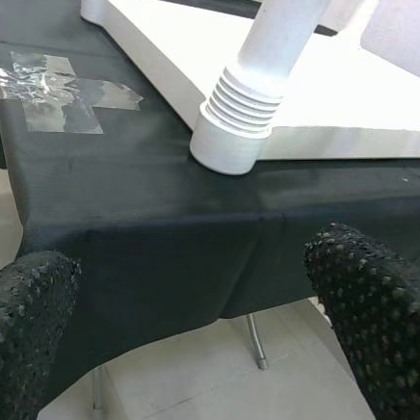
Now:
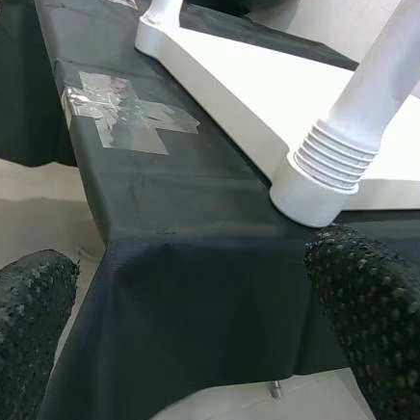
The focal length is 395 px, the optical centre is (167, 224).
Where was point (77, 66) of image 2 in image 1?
[10, 46]
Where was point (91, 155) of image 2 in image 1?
[15, 141]
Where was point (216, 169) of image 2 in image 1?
[155, 144]
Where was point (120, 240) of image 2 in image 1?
[40, 229]
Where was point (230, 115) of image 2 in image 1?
[173, 87]
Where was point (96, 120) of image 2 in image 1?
[24, 103]
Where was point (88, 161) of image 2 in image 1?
[12, 148]
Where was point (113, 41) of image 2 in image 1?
[54, 18]
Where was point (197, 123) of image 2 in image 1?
[140, 99]
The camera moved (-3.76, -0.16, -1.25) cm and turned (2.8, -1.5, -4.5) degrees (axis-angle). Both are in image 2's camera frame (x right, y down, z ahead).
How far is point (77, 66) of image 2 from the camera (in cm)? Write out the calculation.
In image 1: (10, 46)
Lens distortion: small
With the camera's turn undone = (10, 46) rotated by (-2.8, 1.5, 4.5) degrees = (38, 59)
Parallax in x = 38 - 77 = -39 px
Pixels from centre = 38 - 167 = -129 px
Depth = (focal length × move right - pixels from centre × move ahead) / parallax = (395 × (-3.76) - (-129) × (-1.25)) / (-39) = (-1485.2 - 161.25) / (-39) = -1646.45 / (-39) = 42.2 cm
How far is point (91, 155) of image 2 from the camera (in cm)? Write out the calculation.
In image 1: (15, 141)
Lens distortion: small
With the camera's turn undone = (15, 141) rotated by (-2.8, 1.5, 4.5) degrees = (34, 151)
Parallax in x = 34 - 91 = -57 px
Pixels from centre = 34 - 167 = -133 px
Depth = (focal length × move right - pixels from centre × move ahead) / parallax = (395 × (-3.76) - (-133) × (-1.25)) / (-57) = (-1485.2 - 166.25) / (-57) = -1651.45 / (-57) = 29.0 cm
